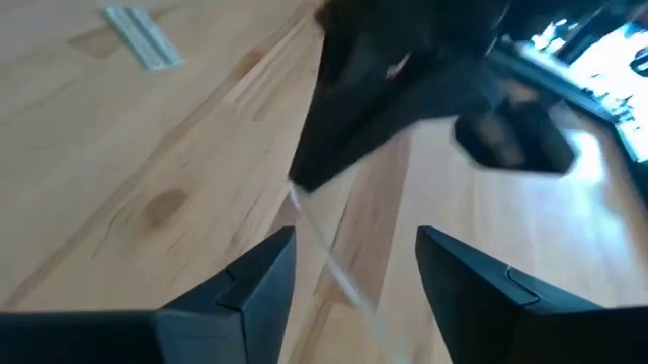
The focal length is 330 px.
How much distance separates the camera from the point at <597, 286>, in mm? 303mm
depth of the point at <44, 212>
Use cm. 18.4cm
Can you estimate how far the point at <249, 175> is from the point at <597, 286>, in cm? 33.0cm
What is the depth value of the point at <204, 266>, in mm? 196mm
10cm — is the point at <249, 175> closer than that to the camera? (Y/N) N
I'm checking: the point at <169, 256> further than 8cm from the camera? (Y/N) Y
